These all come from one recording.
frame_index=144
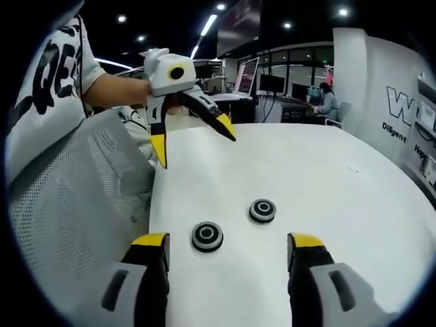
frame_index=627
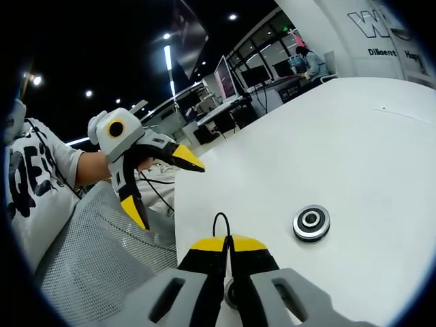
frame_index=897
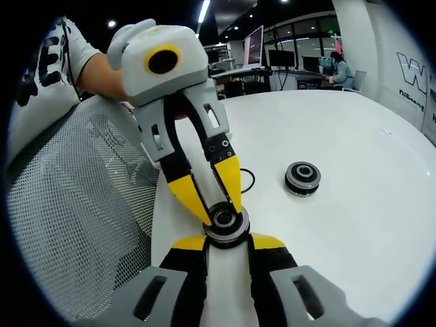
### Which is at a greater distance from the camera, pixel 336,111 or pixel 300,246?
pixel 336,111

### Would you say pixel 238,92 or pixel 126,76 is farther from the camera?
pixel 238,92

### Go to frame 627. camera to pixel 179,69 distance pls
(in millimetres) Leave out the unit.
3079

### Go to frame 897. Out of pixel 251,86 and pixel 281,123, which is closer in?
pixel 281,123

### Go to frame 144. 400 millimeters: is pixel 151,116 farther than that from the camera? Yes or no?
No

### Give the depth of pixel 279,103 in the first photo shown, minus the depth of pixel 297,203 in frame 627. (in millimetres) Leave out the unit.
1590

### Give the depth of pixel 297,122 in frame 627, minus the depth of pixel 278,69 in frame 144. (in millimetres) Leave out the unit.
-2694

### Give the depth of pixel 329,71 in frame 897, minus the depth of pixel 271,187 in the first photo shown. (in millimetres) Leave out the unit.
1081

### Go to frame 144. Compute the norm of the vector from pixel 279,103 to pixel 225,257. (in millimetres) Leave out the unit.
2039

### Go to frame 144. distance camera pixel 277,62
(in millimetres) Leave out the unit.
2993

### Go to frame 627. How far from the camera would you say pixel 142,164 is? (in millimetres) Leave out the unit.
226

